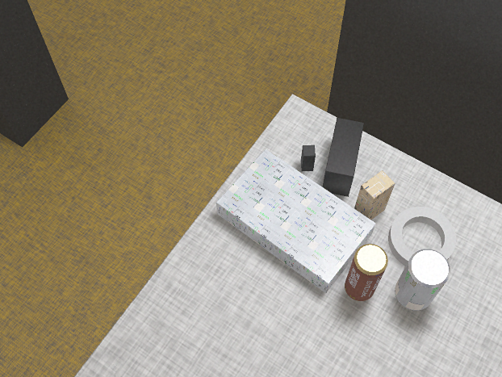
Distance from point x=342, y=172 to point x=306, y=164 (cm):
9
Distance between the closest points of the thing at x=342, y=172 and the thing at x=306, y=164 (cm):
2
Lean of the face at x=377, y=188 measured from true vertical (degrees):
89
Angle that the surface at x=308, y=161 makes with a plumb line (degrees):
0
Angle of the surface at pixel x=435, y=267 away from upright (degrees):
90
